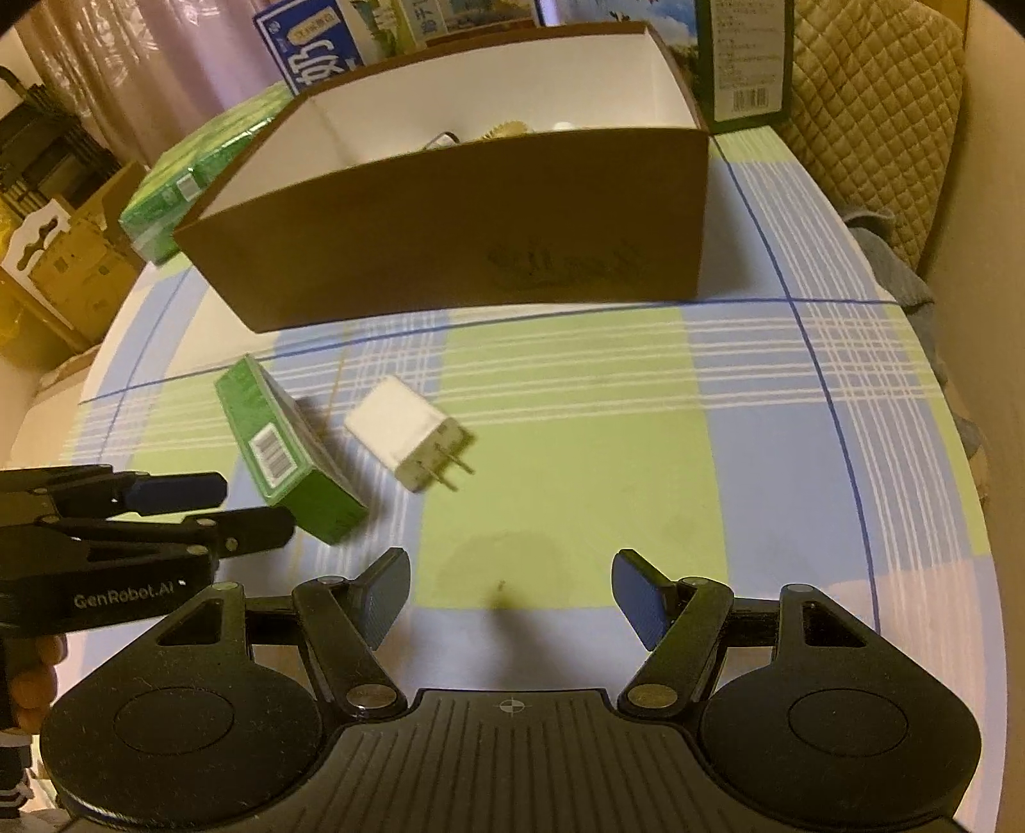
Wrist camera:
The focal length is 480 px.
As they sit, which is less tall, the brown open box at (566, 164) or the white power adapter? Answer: white power adapter
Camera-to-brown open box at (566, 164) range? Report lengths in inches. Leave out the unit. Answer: 7.8
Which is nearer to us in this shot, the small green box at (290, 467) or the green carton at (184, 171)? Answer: small green box
